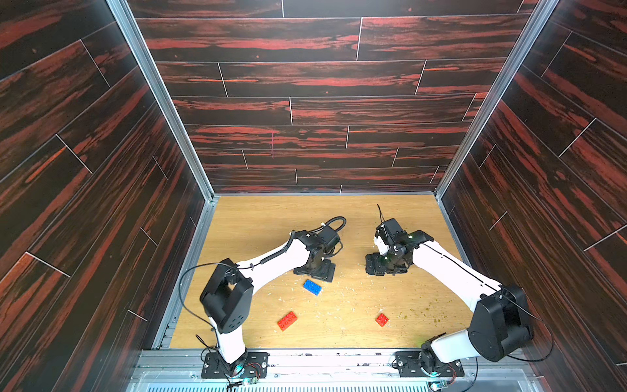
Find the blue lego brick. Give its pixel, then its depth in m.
(309, 285), 0.903 m
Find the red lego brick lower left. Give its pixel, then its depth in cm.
(288, 320), 82.9 cm
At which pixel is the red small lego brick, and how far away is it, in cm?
(382, 320), 82.5 cm
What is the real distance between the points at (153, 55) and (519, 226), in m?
1.313
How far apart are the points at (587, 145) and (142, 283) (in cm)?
129.3
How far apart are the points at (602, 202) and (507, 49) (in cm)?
55.3
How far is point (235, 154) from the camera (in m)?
1.061
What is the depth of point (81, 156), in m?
0.576
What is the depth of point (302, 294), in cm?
90.3
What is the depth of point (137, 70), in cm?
77.6
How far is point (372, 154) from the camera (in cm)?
105.9
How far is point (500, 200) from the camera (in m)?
0.848
